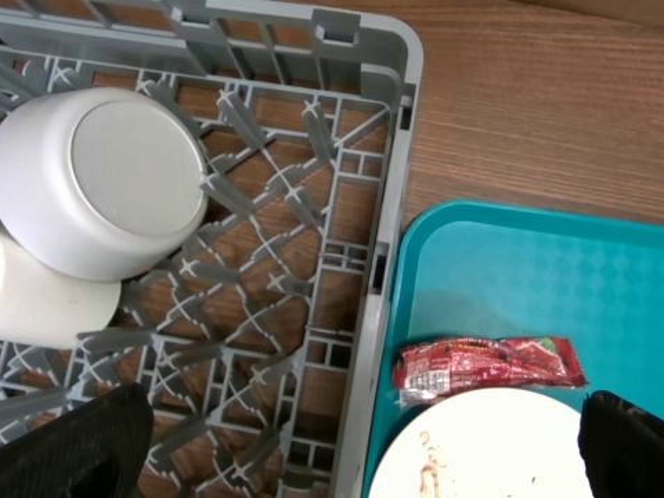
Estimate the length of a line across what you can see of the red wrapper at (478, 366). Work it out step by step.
Real size ≈ 13.2 cm
Edges: (394, 375), (574, 356)
Apparent size = √((574 - 394)² + (375 - 356)²) = 181 px
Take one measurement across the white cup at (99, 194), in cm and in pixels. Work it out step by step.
Real size ≈ 10.8 cm
Edges: (82, 90), (113, 280)
Apparent size = √((113 - 82)² + (280 - 90)²) = 193 px
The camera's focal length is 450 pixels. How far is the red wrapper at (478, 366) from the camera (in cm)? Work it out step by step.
Depth = focal length · real size / apparent size = 450 · 13.2 / 181 = 32.8 cm
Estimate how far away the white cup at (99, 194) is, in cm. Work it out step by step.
Depth = focal length · real size / apparent size = 450 · 10.8 / 193 = 25.2 cm
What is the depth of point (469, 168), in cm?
36.1
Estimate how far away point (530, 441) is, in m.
0.31
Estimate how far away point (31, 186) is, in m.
0.23
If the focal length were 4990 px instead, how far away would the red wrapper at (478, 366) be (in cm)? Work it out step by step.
Depth = focal length · real size / apparent size = 4990 · 13.2 / 181 = 363.9 cm
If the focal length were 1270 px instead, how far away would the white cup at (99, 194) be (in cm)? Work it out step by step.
Depth = focal length · real size / apparent size = 1270 · 10.8 / 193 = 71.1 cm
